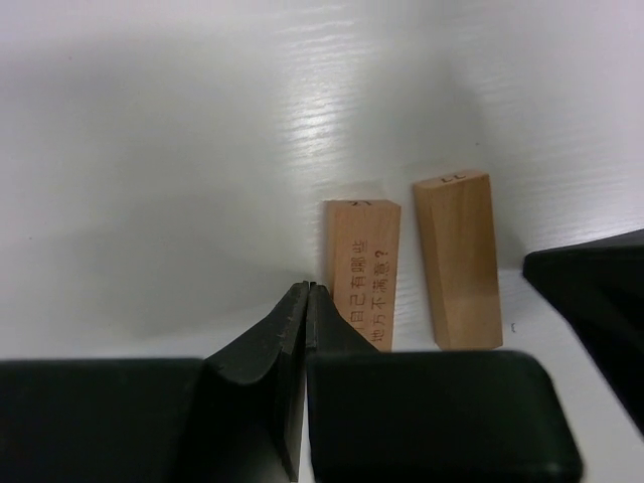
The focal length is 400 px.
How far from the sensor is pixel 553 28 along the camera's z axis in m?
0.145

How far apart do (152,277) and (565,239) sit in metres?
0.172

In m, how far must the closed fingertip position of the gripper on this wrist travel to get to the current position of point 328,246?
0.019

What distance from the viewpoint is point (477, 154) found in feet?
0.505

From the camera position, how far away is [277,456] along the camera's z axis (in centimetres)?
6.8

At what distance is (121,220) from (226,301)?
48 mm

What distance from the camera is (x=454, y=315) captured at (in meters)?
0.156

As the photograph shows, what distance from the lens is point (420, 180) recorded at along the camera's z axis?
0.153 metres

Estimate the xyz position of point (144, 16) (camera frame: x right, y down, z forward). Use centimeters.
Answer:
(-5.6, -7.0, 12.2)

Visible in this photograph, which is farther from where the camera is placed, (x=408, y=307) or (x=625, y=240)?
(x=408, y=307)

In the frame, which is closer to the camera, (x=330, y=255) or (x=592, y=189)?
(x=330, y=255)

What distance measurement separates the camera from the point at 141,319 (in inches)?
5.84

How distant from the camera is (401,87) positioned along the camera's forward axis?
5.57 inches

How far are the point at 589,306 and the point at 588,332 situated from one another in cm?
1.1

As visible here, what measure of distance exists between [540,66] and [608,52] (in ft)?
0.095

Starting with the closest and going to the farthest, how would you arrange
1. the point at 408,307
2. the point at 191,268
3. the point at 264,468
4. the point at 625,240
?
the point at 264,468
the point at 625,240
the point at 191,268
the point at 408,307

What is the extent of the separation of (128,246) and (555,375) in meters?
0.203

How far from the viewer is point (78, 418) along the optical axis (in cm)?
3.1

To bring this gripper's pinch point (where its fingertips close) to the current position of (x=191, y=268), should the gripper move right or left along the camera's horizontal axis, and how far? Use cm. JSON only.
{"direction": "left", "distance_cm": 4.3}

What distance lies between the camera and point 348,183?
0.148 meters

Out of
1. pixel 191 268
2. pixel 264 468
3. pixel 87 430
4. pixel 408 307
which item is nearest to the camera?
pixel 87 430

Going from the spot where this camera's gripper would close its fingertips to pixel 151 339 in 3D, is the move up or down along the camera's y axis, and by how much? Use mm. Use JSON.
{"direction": "down", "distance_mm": 19}

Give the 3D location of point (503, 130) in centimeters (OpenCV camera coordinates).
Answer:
(7.0, -4.4, 15.3)

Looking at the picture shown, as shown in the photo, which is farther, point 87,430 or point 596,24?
point 596,24

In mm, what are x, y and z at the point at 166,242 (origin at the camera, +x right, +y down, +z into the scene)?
(-57, 0, 142)

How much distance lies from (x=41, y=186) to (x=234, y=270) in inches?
2.74

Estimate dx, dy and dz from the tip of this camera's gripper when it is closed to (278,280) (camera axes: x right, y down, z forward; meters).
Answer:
(-0.012, -0.004, 0.004)
